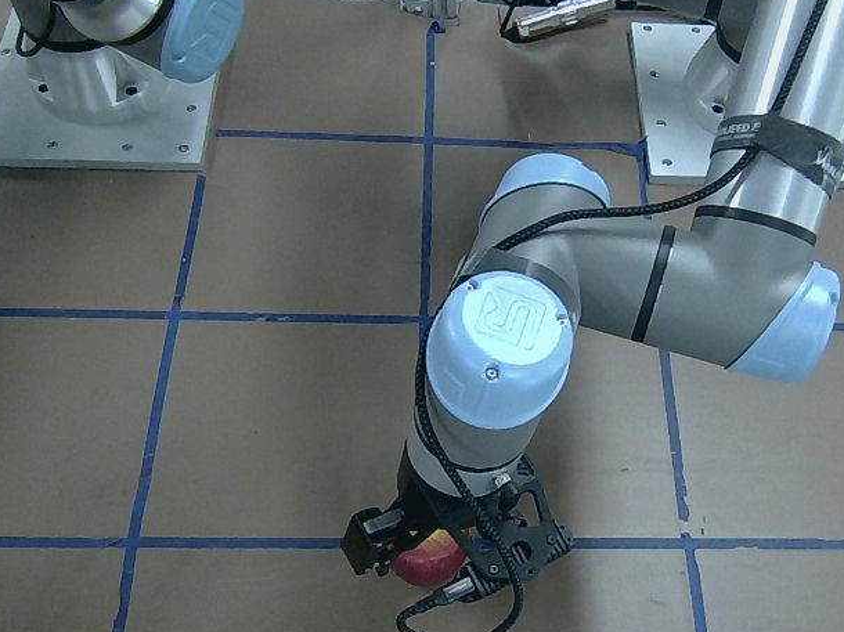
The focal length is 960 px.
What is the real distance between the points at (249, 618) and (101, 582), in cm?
13.3
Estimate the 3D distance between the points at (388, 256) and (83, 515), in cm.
38.6
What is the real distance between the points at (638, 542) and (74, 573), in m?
0.49
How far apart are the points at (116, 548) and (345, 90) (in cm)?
59.2
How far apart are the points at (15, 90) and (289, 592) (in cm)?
68.3
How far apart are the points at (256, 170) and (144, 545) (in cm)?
43.8
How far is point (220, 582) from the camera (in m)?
0.83
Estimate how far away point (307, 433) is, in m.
0.91
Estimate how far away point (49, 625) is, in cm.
80.0
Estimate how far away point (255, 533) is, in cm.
85.5
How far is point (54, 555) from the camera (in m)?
0.83
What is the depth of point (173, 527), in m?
0.85
